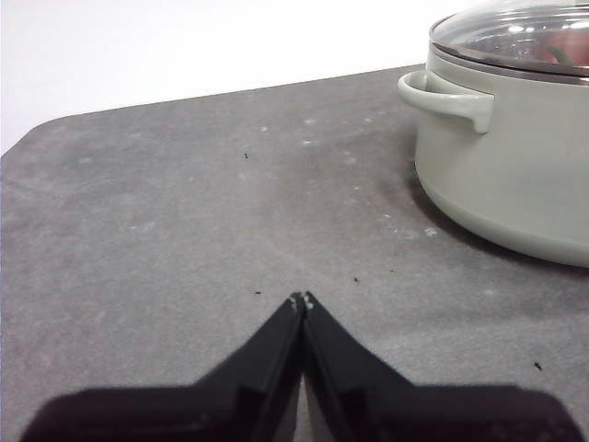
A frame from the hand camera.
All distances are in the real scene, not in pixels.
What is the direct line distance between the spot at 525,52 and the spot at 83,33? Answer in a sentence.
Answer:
The spot at 525,52 and the spot at 83,33 sit about 62.3 cm from each other.
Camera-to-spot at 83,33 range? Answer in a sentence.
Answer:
The distance from the camera to the spot at 83,33 is 65.3 cm.
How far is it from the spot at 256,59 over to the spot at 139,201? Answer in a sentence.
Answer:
The straight-line distance between the spot at 256,59 and the spot at 139,201 is 39.8 cm.
